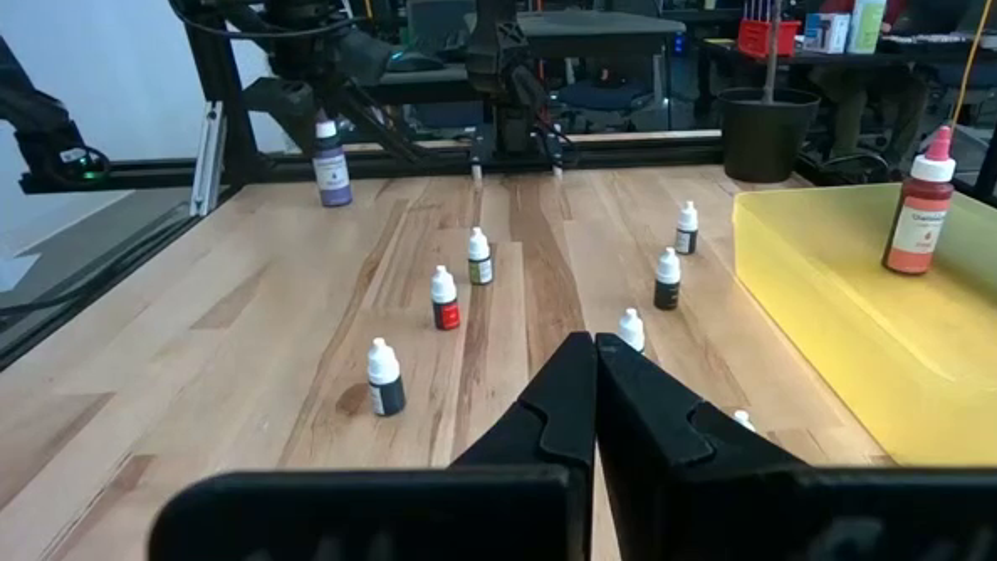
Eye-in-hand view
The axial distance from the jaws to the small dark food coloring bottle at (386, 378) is 17.8 cm.
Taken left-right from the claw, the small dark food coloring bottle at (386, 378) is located 10.0 cm left.
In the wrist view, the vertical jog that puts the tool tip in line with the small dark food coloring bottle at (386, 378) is 12.1 cm down.
